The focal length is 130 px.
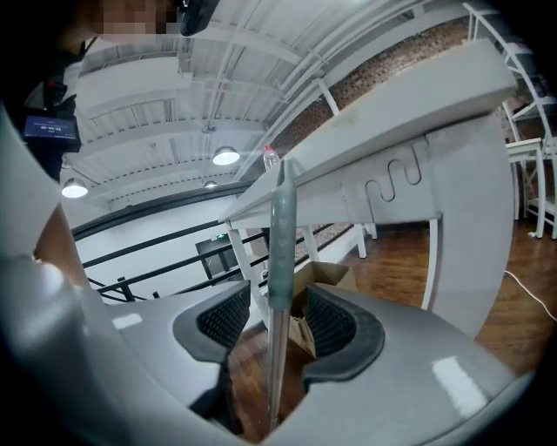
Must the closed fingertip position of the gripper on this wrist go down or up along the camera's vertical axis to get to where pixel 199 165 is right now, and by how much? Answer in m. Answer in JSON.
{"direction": "up", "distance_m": 1.475}

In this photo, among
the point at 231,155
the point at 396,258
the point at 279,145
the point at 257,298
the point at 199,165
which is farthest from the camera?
the point at 199,165

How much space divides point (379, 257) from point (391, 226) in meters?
0.539

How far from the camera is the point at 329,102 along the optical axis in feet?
3.987

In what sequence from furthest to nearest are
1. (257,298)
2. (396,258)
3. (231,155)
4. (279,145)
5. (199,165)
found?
1. (199,165)
2. (279,145)
3. (231,155)
4. (396,258)
5. (257,298)

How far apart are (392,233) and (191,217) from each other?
15.365 ft

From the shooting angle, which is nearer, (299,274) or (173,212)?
(299,274)

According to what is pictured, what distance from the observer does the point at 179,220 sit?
3.497 metres

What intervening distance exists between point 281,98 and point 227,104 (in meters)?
0.860

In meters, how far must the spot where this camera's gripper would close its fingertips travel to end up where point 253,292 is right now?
0.573

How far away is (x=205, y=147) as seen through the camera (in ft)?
8.258

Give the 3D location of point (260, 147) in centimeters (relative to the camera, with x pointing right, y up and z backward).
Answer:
(-43.7, 157.9, -271.4)

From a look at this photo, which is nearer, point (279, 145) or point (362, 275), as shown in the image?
point (362, 275)

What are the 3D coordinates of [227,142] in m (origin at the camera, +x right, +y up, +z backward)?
(-1.200, 1.739, -2.655)

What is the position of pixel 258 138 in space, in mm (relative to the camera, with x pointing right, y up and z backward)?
(-493, 1766, -2648)

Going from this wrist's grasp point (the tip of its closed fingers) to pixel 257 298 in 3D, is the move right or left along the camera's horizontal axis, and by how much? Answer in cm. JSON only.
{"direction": "left", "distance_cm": 10.5}

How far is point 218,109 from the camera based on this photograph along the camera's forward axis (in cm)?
165.4

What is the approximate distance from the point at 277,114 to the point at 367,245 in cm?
256.6

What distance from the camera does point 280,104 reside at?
1.944m

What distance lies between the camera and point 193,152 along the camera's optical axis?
253.0 centimetres

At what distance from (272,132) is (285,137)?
372mm

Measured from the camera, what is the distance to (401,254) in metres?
0.760

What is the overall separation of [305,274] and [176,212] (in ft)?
14.360

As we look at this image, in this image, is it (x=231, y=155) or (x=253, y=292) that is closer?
(x=253, y=292)

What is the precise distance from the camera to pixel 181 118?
151.2 centimetres

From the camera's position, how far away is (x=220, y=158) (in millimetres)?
1759

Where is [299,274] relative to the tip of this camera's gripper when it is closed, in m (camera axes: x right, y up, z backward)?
(0.104, -0.225, -0.520)
